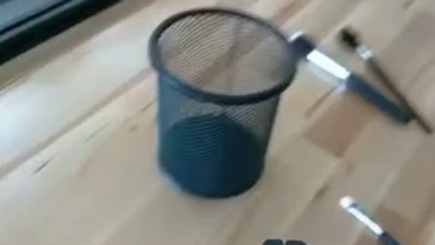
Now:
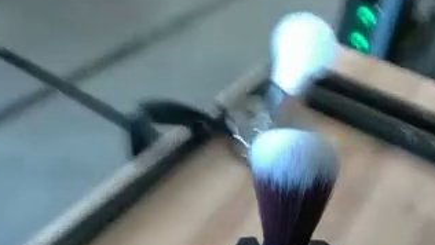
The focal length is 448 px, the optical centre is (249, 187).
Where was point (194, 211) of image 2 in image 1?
out of view
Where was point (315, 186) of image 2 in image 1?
moved
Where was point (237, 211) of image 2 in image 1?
out of view
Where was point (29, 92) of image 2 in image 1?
out of view
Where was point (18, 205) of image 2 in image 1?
hidden
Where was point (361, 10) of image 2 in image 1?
out of view
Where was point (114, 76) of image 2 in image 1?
out of view
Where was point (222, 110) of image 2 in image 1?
out of view
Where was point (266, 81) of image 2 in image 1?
out of view
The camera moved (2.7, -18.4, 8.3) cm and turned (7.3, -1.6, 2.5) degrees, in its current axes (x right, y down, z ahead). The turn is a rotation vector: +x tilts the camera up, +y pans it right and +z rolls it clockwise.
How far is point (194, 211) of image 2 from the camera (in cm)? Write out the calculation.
In image 1: out of view, so can't triangulate
Depth by eye ≈ 43.9 cm
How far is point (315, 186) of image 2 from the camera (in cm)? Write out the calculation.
In image 1: it moved, so can't triangulate
Depth by eye ≈ 9.0 cm
